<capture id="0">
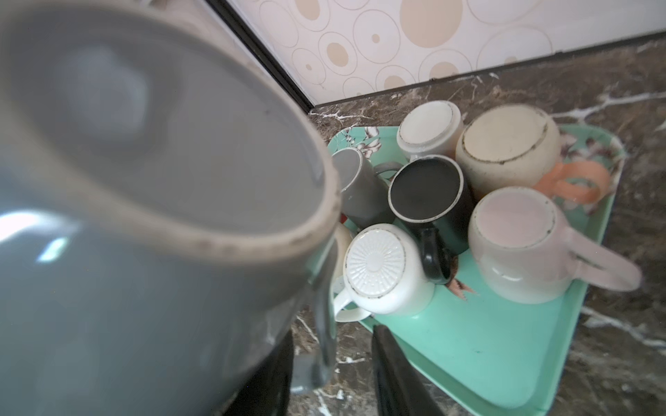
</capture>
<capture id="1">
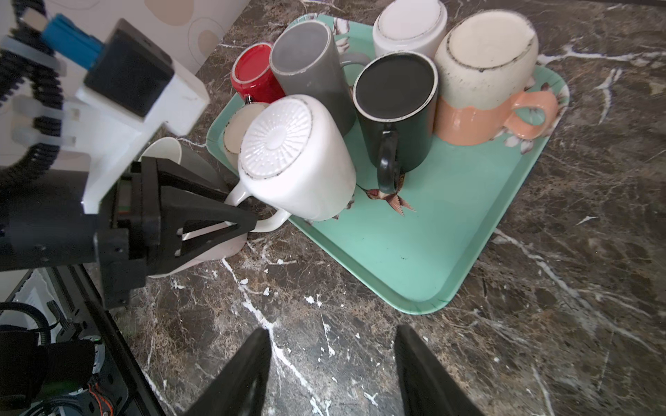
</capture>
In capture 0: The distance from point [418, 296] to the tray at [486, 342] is 83 mm.
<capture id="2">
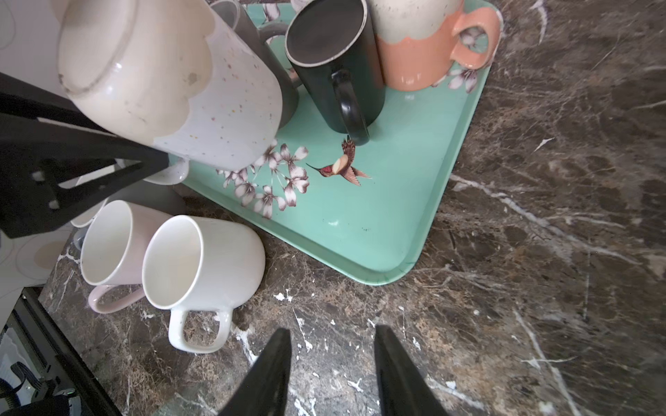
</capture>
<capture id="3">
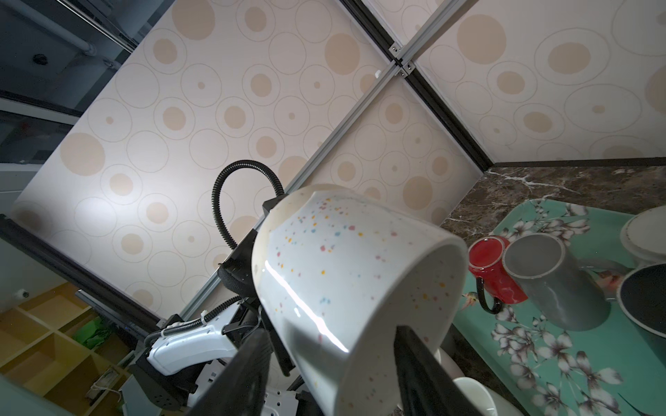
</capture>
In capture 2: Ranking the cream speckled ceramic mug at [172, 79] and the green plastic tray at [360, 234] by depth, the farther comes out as the green plastic tray.
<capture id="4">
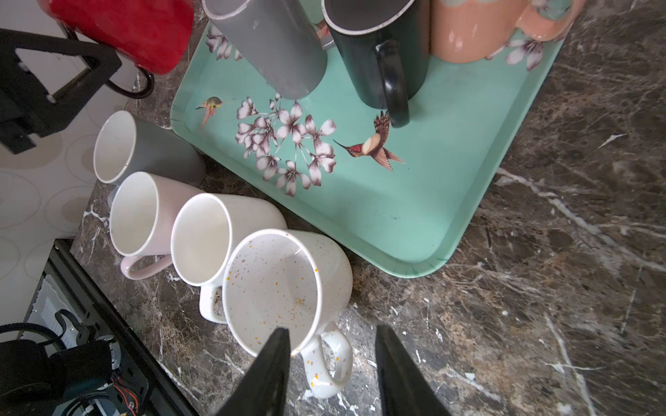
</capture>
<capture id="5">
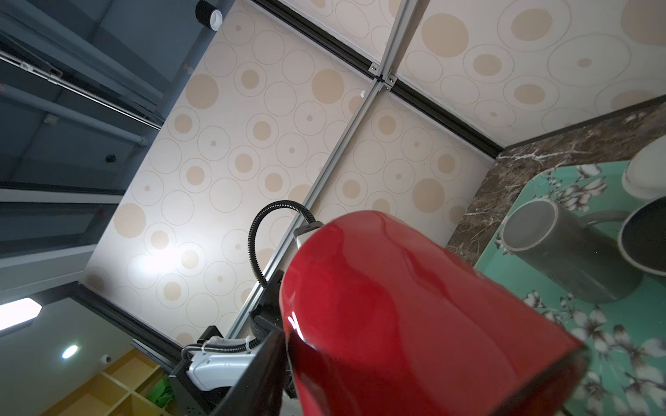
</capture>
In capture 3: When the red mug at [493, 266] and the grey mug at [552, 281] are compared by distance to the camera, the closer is the grey mug.
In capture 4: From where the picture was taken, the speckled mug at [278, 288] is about 250 mm away.
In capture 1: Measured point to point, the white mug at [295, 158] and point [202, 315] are 280 mm apart.
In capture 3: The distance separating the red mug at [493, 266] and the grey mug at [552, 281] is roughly 99 mm.
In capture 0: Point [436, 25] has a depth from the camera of 407 mm.
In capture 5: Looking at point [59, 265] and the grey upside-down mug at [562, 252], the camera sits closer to the grey upside-down mug at [562, 252].
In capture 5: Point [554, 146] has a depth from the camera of 497 mm.
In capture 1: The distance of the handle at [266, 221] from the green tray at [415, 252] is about 168 mm.
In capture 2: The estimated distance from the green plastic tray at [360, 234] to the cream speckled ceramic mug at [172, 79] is 190 mm.
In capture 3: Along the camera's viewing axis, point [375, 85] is 675 mm out.
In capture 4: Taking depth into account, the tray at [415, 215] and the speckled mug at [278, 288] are 159 mm apart.
